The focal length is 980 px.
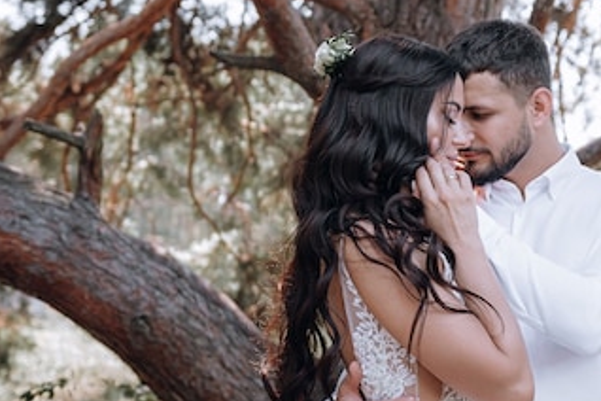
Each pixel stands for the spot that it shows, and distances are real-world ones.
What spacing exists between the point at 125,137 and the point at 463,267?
775 centimetres

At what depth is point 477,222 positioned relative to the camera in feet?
6.55

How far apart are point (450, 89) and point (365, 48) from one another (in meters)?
0.21

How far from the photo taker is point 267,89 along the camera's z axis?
7.87 meters

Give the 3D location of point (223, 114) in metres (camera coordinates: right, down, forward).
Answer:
(-0.56, -0.64, 7.39)

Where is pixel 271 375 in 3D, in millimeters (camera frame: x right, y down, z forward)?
(-76, 475, 2744)

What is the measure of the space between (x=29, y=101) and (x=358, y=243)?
21.2ft

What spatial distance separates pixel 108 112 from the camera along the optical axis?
30.7 feet

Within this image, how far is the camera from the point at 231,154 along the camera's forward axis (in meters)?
7.85

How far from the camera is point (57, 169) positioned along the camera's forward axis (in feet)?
25.9

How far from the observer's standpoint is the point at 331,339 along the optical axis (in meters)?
2.37

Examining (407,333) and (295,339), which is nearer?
(407,333)

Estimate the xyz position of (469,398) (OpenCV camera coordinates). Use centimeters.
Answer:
(34, 39, 197)

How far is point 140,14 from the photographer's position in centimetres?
507

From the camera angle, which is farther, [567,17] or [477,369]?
[567,17]

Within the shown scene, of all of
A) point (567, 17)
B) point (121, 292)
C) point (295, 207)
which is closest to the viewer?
point (295, 207)

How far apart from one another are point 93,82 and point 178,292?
2.50 metres

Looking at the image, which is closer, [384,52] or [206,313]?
[384,52]

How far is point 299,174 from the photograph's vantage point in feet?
7.40

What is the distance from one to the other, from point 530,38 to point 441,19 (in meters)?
1.46

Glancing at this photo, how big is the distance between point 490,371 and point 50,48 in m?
5.64

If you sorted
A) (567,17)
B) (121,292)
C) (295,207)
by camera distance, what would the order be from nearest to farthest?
(295,207), (121,292), (567,17)

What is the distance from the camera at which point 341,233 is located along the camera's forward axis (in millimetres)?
2059
